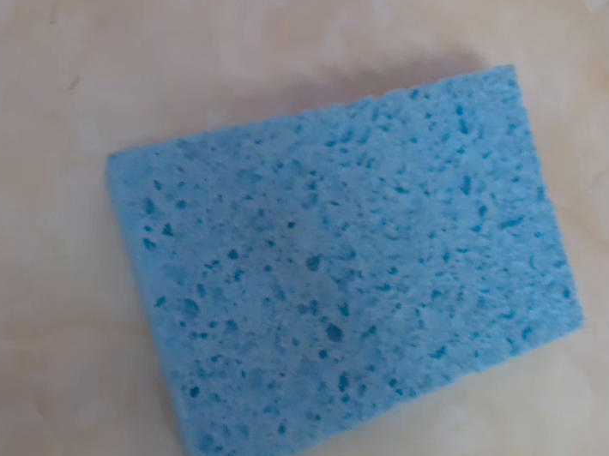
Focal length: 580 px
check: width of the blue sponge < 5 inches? yep
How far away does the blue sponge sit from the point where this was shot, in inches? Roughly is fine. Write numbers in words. six inches
